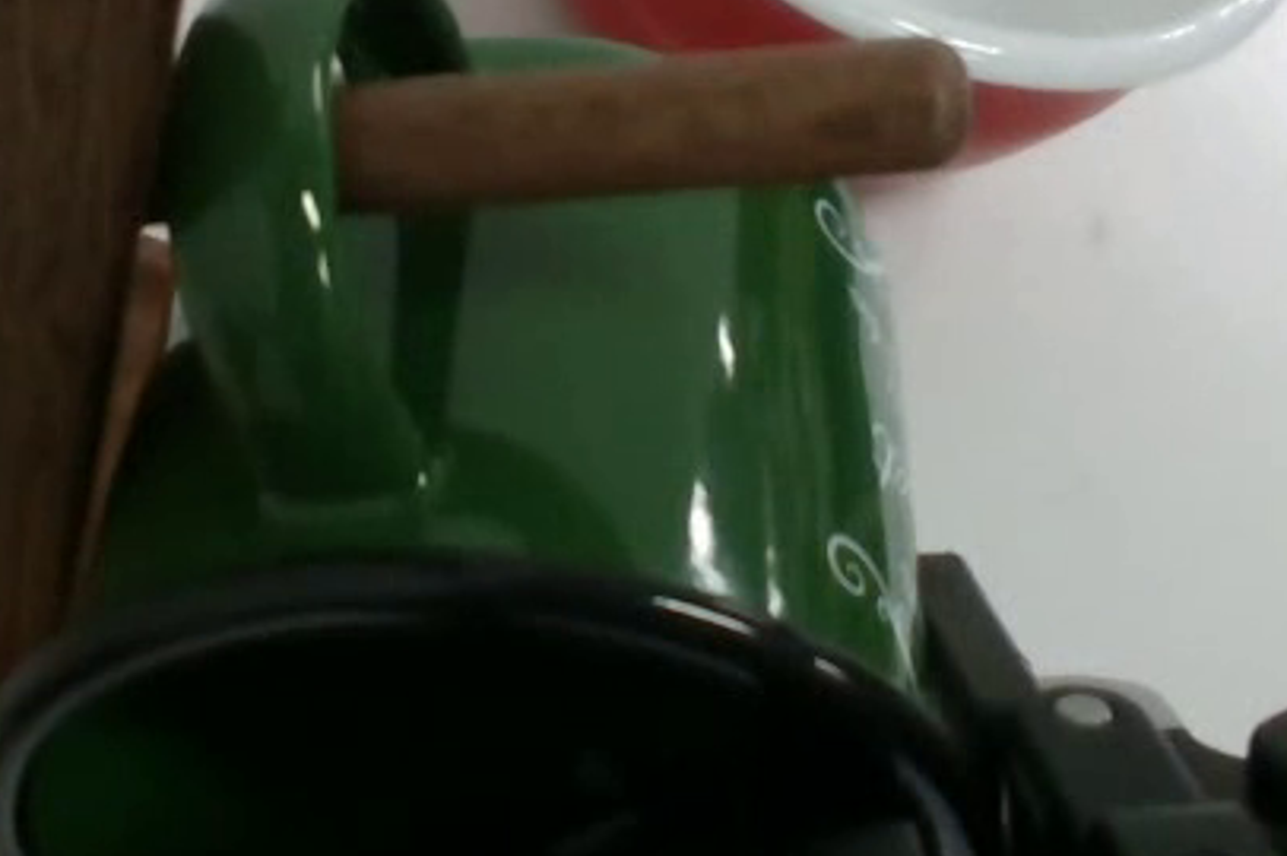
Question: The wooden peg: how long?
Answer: 4.9 cm

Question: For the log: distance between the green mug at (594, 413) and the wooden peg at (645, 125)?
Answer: 2.3 cm

